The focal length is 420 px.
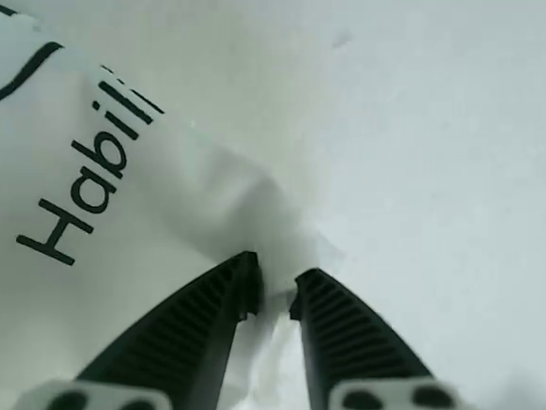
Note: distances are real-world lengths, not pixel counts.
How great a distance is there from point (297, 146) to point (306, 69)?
0.100 feet

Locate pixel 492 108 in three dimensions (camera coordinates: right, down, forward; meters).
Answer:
(0.097, -0.042, 0.186)

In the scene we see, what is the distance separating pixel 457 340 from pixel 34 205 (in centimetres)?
18.1

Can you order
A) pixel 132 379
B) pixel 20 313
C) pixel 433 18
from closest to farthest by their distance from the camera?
pixel 132 379 → pixel 20 313 → pixel 433 18

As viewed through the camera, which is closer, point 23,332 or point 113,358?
point 113,358

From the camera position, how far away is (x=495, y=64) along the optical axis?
184 mm

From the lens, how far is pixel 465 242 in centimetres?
18.8

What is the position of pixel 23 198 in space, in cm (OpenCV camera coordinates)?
(-8.2, -0.2, 14.2)

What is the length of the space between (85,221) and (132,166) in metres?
0.024

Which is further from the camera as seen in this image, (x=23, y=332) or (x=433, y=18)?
(x=433, y=18)

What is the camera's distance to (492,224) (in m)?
0.190

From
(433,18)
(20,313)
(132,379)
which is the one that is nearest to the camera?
(132,379)

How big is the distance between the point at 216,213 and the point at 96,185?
0.042m

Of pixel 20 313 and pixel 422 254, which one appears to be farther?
pixel 422 254

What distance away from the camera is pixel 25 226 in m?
0.143

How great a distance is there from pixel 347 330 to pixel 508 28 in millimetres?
162

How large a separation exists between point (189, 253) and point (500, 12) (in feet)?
0.546

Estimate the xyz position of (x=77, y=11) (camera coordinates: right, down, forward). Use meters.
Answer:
(-0.068, -0.067, 0.149)

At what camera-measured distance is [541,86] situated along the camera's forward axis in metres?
0.190

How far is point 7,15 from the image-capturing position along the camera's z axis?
0.142 m

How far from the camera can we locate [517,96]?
18.8 cm

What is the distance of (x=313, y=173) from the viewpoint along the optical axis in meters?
0.171

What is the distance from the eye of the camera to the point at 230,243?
15.2 centimetres
